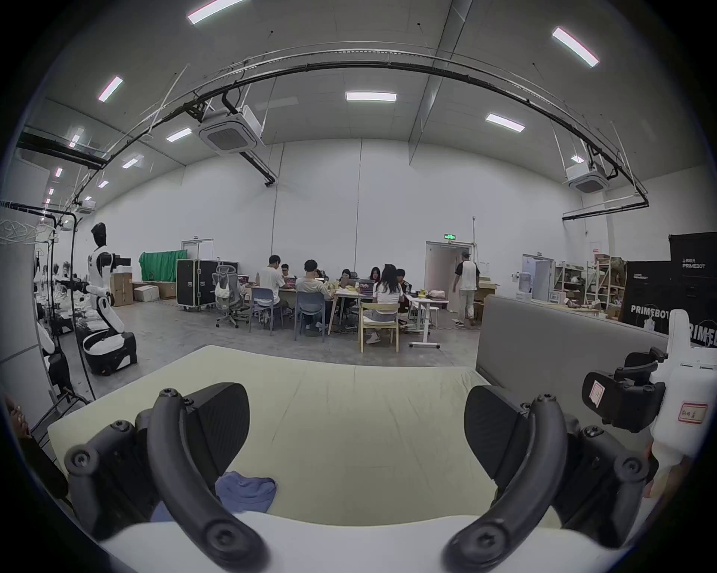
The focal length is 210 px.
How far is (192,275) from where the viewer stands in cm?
401.4

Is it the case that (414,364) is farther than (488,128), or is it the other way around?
(488,128)

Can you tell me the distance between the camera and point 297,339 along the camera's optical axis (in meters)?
3.20

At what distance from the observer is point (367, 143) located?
5668 mm

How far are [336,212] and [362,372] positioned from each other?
538.2 cm

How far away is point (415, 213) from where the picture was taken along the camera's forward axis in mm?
5784

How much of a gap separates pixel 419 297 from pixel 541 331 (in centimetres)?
253.2

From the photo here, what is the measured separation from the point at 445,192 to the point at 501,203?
208.9 centimetres

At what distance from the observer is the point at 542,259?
18.763 ft

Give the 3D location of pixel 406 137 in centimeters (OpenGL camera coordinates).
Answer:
(150.4, 468.1, -545.2)

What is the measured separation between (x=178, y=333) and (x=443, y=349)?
4.36m

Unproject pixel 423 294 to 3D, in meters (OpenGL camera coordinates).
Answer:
(1.027, -0.104, -3.253)

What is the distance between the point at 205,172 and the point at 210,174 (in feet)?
1.14

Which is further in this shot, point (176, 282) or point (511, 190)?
point (511, 190)

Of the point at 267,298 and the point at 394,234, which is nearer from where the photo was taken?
the point at 267,298

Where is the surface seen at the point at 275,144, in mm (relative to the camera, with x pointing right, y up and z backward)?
(-2785, 4803, -5741)

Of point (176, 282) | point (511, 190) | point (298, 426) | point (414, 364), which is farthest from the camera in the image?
point (511, 190)

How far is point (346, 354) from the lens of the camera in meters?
2.76

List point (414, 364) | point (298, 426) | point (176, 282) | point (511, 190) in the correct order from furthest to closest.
1. point (511, 190)
2. point (176, 282)
3. point (414, 364)
4. point (298, 426)

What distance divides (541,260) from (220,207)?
452.46 inches

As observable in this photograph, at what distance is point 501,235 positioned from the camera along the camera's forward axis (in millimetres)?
5725

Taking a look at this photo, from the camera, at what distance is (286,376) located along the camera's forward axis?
1094 mm

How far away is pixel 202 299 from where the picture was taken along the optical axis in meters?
4.35
